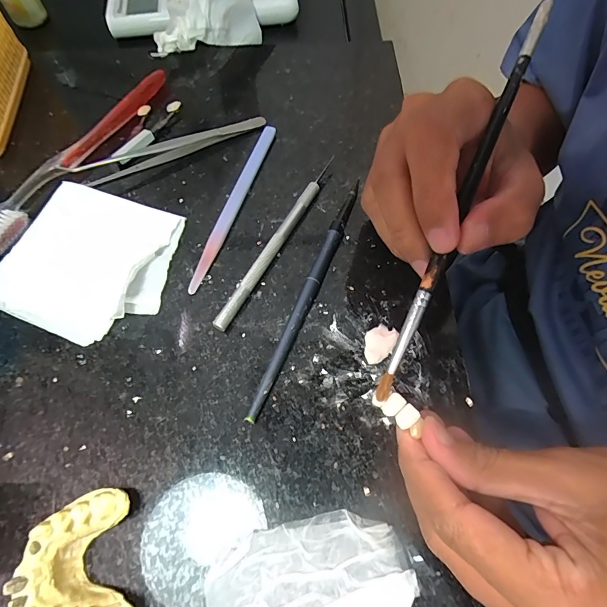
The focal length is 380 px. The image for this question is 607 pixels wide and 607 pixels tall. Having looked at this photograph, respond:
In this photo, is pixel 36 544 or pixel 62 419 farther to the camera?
pixel 62 419

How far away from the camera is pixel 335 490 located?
0.18m

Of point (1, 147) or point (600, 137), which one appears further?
point (1, 147)

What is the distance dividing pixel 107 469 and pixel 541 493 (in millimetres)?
189

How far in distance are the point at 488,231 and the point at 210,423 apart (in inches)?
6.27

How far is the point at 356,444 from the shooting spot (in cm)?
18.8

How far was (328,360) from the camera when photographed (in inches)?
8.11

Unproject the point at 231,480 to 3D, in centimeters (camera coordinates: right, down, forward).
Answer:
(-3.5, 8.5, 18.1)

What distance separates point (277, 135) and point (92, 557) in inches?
10.67

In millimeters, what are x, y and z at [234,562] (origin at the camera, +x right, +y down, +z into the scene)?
(-30, 113, 165)

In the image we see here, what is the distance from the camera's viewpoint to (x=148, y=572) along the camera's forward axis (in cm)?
16.6

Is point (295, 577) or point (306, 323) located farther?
point (306, 323)

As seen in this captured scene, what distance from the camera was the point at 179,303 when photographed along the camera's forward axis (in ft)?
0.73

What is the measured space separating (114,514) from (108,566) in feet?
0.08

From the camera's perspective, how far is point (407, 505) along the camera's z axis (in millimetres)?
176

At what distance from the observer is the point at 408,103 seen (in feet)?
0.61

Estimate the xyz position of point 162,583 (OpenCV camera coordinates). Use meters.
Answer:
(-0.061, 0.122, 0.164)

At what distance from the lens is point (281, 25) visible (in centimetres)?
37.3

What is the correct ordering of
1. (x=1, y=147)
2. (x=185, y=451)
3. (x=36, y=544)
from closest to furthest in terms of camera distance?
(x=36, y=544) < (x=185, y=451) < (x=1, y=147)

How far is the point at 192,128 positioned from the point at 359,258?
0.17 metres

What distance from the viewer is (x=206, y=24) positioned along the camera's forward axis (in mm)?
307

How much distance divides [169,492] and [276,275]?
126 millimetres

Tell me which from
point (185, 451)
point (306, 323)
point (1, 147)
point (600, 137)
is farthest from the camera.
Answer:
point (1, 147)
